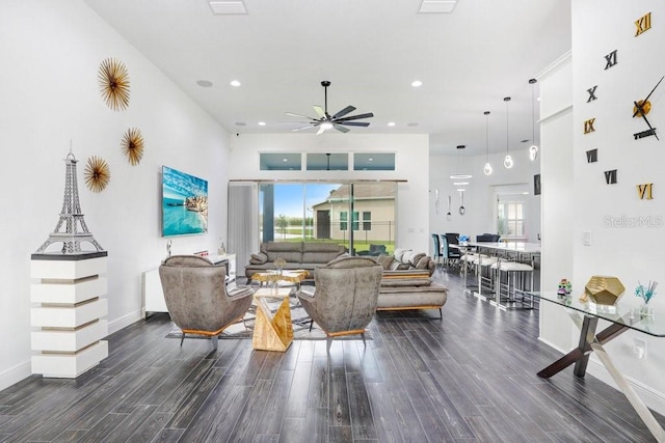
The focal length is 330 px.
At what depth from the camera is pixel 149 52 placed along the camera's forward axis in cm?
448

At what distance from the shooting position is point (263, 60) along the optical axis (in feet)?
15.3

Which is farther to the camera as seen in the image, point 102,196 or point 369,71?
point 369,71

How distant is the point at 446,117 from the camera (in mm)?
7219

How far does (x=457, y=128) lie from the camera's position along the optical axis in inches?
316

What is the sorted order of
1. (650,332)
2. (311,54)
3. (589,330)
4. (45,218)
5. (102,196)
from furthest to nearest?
1. (311,54)
2. (102,196)
3. (45,218)
4. (589,330)
5. (650,332)

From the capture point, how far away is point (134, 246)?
14.4 feet

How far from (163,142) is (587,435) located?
5.82 meters

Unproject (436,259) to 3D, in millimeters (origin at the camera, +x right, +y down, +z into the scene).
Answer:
(3380, 1245, 10664)

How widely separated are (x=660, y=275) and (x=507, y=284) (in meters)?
3.65

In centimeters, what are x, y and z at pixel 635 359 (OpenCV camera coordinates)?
(227, 103, 246)

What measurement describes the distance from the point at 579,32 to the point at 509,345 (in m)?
3.15

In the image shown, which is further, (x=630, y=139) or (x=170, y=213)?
(x=170, y=213)

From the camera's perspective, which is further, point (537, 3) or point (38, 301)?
point (537, 3)

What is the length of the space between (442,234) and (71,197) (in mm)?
9439

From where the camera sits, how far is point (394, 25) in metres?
3.83

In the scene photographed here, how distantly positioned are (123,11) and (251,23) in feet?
4.57

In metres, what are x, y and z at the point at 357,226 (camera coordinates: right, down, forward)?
(0.66, 0.13, 8.54)

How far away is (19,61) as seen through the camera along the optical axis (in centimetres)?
275

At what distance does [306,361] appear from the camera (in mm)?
3164

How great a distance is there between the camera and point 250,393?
8.36 feet

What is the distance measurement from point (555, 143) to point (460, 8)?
70.3 inches

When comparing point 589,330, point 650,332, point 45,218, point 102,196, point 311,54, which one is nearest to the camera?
point 650,332
